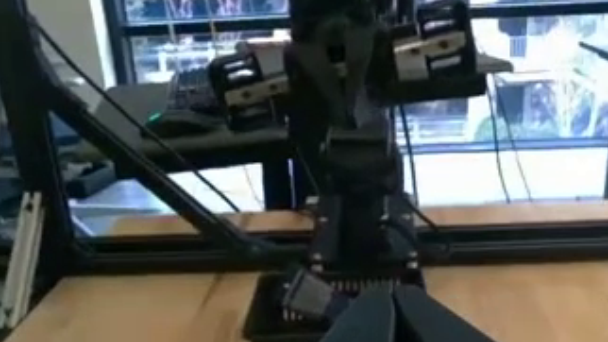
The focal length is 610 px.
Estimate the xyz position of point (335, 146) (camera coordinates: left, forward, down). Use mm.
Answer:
(-35, 662, -26)

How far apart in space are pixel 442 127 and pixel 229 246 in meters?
3.002

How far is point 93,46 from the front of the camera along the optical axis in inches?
136.86

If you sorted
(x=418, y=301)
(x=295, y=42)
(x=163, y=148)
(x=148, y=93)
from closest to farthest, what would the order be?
(x=418, y=301) → (x=295, y=42) → (x=163, y=148) → (x=148, y=93)

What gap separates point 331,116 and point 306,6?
100mm

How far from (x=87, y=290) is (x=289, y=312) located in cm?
26.9

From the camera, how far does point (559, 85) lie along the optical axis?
344.9 centimetres

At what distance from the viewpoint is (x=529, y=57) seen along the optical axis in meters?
3.447

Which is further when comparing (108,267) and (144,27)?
(144,27)

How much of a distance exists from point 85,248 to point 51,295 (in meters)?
0.074

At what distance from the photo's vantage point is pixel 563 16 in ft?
11.068

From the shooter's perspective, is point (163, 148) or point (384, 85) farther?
point (163, 148)

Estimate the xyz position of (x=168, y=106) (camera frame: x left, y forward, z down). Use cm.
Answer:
(25.2, 117.7, -12.0)

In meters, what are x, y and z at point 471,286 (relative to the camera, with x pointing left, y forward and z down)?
(-0.180, 0.643, 0.124)

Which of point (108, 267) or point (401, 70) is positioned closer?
point (401, 70)

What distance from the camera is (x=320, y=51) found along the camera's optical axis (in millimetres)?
410

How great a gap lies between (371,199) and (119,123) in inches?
25.62

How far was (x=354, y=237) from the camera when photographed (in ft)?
2.241

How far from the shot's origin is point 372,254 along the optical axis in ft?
2.197

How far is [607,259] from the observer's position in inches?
26.45

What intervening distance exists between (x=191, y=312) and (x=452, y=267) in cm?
29.3

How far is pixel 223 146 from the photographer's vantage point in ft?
3.406

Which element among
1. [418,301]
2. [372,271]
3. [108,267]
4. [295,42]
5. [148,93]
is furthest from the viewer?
[148,93]
